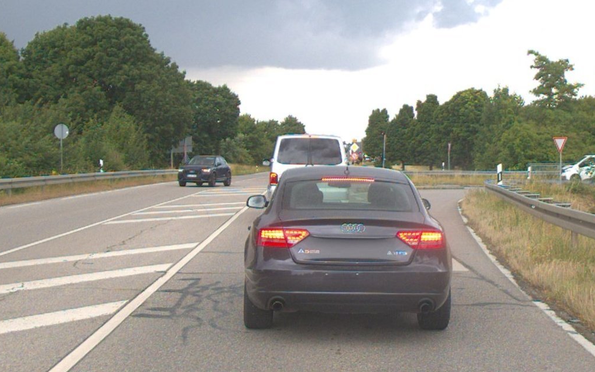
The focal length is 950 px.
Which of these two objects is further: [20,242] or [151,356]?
[20,242]

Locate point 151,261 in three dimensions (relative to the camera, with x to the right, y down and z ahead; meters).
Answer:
(-2.08, 1.03, 13.70)

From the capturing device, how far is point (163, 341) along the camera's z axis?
312 inches

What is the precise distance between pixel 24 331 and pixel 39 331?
121 mm

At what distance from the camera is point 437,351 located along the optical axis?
746cm

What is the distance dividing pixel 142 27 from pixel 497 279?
69.5m

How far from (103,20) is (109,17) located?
72 centimetres

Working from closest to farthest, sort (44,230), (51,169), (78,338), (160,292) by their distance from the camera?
(78,338) < (160,292) < (44,230) < (51,169)

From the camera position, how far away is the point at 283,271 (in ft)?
24.9

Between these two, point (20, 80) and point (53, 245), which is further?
point (20, 80)

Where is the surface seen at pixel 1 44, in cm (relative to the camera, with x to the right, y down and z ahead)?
(-2400, -1100, 7755)

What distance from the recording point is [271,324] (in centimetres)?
816

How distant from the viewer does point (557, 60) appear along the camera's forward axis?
78399 mm

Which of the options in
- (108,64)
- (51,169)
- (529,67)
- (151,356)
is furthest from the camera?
(529,67)

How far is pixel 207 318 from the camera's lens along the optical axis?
8898 mm

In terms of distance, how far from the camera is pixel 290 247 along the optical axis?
7541mm

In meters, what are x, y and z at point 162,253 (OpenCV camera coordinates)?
(-2.08, 1.00, 14.79)

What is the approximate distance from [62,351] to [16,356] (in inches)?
13.9

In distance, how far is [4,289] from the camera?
423 inches

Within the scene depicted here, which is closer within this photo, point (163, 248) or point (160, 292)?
point (160, 292)

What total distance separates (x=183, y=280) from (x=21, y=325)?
325cm

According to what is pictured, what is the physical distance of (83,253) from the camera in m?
14.7

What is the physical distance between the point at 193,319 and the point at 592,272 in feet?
15.3
